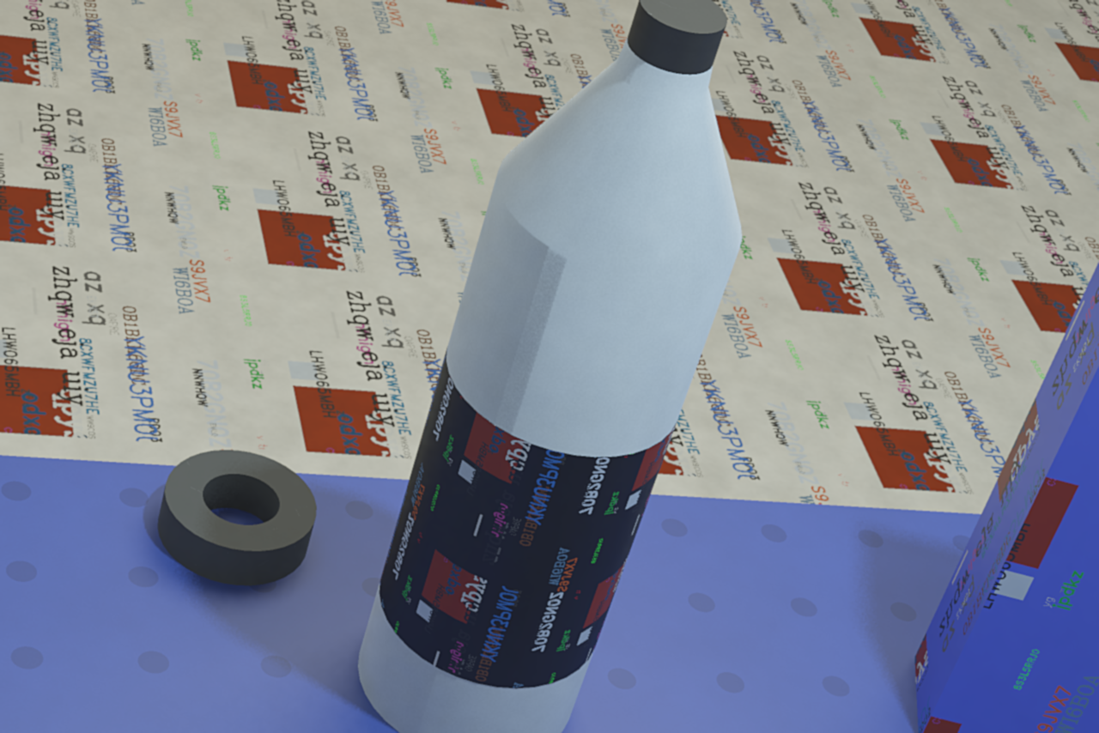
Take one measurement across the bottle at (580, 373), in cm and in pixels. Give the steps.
True size ~ 8.6 cm
Edge pixels: (451, 336), (682, 403)
Apparent size = sqrt((682 - 451)**2 + (403 - 336)**2) = 241 px
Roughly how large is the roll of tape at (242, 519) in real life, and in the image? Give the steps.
True size ~ 6.1 cm
Edge pixels: (162, 499), (310, 536)
Apparent size = sqrt((310 - 162)**2 + (536 - 499)**2) = 153 px
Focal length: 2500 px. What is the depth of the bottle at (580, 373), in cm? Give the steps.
Distance from the camera = focal length * true size / apparent size = 2500 * 8.6 / 241 = 89.2 cm
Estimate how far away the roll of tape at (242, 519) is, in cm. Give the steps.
Distance from the camera = focal length * true size / apparent size = 2500 * 6.1 / 153 = 99.7 cm
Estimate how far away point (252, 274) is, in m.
2.755
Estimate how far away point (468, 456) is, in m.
0.894
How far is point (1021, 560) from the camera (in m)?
0.982
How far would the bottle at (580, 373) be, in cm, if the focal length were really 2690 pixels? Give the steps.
Distance from the camera = focal length * true size / apparent size = 2690 * 8.6 / 241 = 96.0 cm
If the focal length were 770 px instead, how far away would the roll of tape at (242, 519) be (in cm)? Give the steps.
Distance from the camera = focal length * true size / apparent size = 770 * 6.1 / 153 = 30.7 cm
